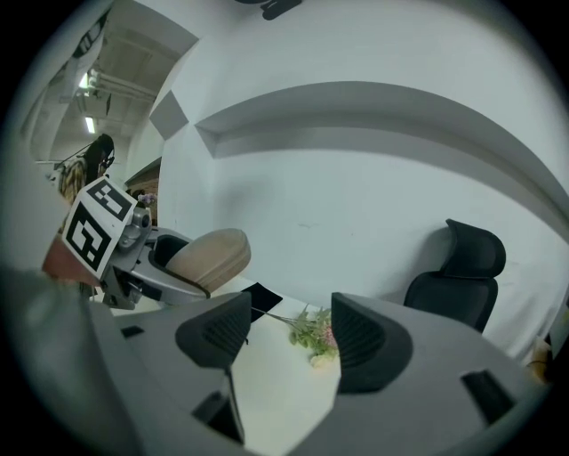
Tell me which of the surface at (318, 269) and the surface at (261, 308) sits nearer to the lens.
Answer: surface at (261, 308)
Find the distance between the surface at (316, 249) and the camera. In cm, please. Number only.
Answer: 48.9
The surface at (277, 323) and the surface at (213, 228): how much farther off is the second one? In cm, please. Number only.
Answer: 36.1
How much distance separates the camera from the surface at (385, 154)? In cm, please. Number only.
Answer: 35.9
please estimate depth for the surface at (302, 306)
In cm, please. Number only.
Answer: 45.0
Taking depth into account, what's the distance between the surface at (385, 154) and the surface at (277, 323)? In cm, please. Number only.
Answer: 65.1
